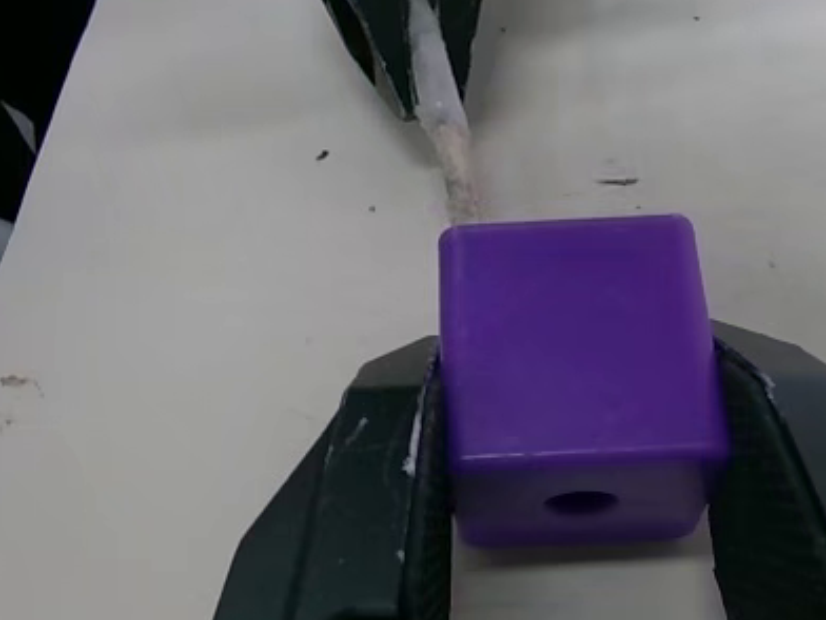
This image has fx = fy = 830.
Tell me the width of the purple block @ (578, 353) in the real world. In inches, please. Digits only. 1.0
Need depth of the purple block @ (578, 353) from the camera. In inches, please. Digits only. 3.2
